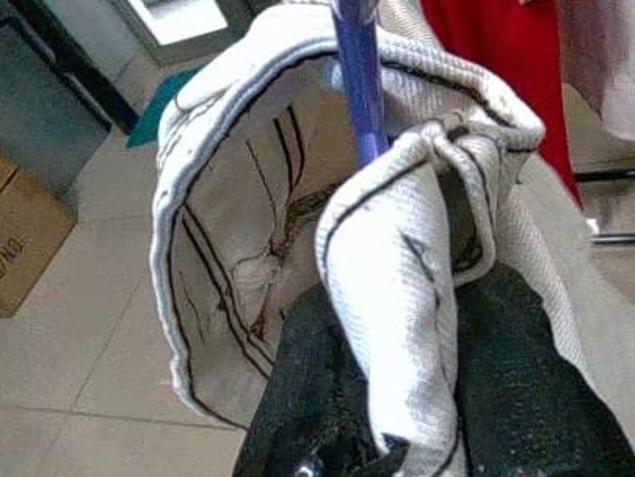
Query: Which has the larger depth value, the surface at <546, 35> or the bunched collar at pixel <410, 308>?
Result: the surface at <546, 35>
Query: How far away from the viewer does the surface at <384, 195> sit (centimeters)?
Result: 6.2 cm
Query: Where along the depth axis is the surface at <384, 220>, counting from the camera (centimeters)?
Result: 6.1 cm
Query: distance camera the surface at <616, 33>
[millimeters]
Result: 699 mm
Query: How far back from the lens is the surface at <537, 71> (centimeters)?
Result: 68.7 cm
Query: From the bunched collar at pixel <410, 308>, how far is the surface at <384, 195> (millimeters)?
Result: 11 mm
